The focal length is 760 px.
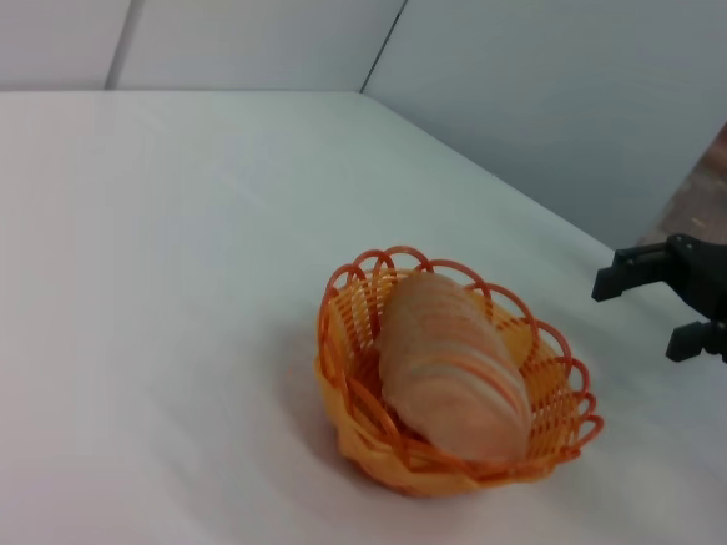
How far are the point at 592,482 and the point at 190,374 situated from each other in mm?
215

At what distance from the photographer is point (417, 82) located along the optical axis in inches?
33.87

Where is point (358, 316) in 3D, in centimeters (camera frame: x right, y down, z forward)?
(-0.2, 2.1, 35.9)

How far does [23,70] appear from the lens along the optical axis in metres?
0.466

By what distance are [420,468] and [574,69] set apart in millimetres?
635

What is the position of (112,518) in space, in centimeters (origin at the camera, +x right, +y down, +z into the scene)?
(-7.9, 7.8, 24.2)

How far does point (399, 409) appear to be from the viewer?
28.4 cm

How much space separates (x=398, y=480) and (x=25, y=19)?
0.344 metres

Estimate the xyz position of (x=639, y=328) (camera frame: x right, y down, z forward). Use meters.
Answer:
(0.227, 0.046, 0.630)

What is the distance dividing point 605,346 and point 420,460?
1.060ft

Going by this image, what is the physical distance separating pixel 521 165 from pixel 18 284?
25.24 inches

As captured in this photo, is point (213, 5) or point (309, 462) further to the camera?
point (213, 5)

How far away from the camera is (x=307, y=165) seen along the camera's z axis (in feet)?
1.954

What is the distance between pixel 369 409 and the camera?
1.005 ft

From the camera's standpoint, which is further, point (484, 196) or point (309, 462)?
point (484, 196)

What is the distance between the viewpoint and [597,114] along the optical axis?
32.14 inches

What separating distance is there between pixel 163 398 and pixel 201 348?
42 millimetres

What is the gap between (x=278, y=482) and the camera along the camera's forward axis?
0.288 m

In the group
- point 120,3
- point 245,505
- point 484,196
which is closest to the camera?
point 245,505

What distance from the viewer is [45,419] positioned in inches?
10.35

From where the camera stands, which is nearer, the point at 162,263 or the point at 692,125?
the point at 162,263

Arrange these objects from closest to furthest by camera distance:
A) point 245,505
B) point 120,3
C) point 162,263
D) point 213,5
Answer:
point 245,505, point 162,263, point 120,3, point 213,5

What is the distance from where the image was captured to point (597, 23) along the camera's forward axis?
2.578 feet
